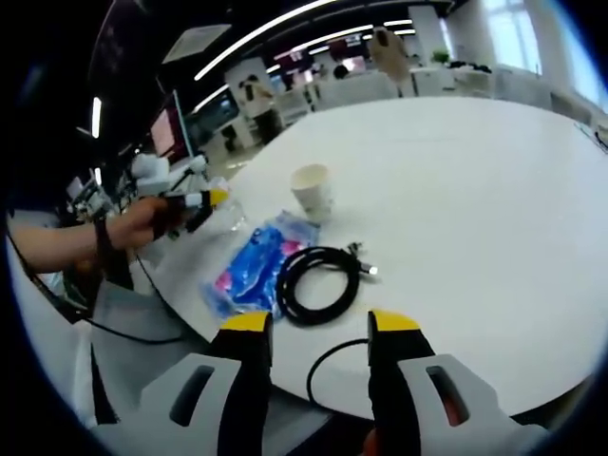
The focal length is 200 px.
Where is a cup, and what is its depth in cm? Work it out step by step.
Pixel: (311, 190)
Endpoints: (296, 196), (330, 191)
Span in the image = √((330 − 296)² + (196 − 191)²) = 34 px
True span ≈ 5.2 cm
Depth = focal length × true span ÷ span in the image = 200 × 5.2 ÷ 34 = 30.6 cm
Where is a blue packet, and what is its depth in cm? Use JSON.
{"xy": [243, 289], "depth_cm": 23.8}
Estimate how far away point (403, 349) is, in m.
0.067
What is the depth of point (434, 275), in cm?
19.9
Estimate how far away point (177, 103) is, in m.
0.411
